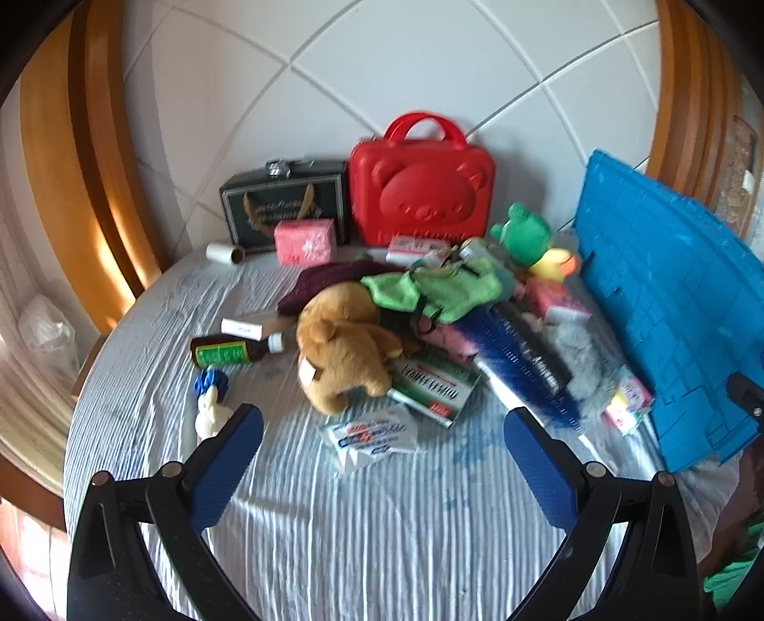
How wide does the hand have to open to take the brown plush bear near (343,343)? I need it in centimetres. That'd be about 11.1 centimetres.
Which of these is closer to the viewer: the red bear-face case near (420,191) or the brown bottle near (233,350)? The closer one is the brown bottle.
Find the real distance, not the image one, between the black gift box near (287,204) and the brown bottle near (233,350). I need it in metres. Looks like 0.322 metres.
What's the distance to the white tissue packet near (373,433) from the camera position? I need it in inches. It's about 12.1 inches away.
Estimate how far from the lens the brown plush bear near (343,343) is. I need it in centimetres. 29.4 centimetres.
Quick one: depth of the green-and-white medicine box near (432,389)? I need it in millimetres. 357 millimetres, roughly.
